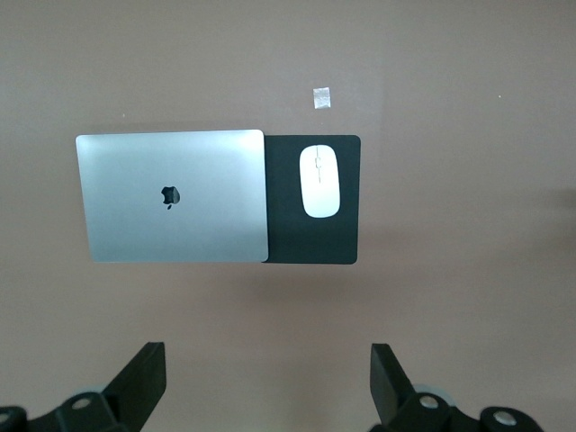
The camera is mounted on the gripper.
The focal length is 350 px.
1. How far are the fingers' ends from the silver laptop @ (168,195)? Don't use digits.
forty-five centimetres
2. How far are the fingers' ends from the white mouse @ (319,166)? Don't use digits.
forty-one centimetres
